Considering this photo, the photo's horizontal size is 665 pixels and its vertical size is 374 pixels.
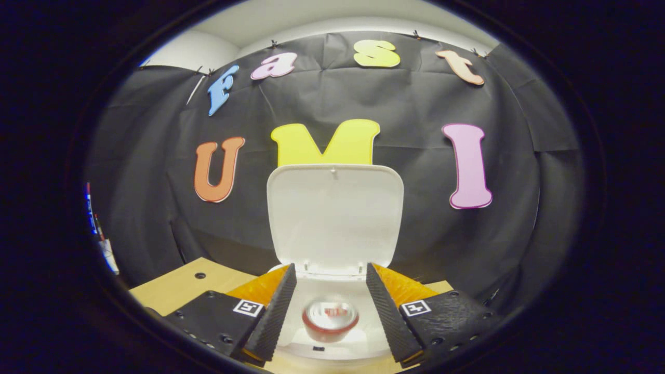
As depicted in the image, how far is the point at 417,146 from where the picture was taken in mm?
431

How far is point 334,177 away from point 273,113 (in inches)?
19.17

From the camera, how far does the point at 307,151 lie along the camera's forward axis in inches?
19.52

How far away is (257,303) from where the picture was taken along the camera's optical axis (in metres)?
0.069

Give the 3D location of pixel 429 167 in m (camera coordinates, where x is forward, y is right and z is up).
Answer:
(0.421, 0.274, 0.081)

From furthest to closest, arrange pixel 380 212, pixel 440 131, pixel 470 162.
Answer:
pixel 440 131
pixel 470 162
pixel 380 212

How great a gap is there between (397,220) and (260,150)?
1.702ft

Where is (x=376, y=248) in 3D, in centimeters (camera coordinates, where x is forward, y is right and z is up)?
(23.6, 6.4, -9.7)

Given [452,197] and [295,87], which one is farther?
[295,87]

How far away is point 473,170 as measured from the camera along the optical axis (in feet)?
1.205

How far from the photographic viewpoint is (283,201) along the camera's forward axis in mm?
231

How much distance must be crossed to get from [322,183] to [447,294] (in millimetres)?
197

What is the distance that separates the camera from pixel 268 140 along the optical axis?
0.525 meters

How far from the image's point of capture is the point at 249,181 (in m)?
0.541

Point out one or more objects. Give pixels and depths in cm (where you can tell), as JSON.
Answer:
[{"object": "raised lid", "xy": [335, 213], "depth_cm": 23.0}, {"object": "red pop can", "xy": [331, 318]}]

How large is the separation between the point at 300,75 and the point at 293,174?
0.586 m

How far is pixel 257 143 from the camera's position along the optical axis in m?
0.535

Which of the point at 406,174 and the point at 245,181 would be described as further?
the point at 245,181
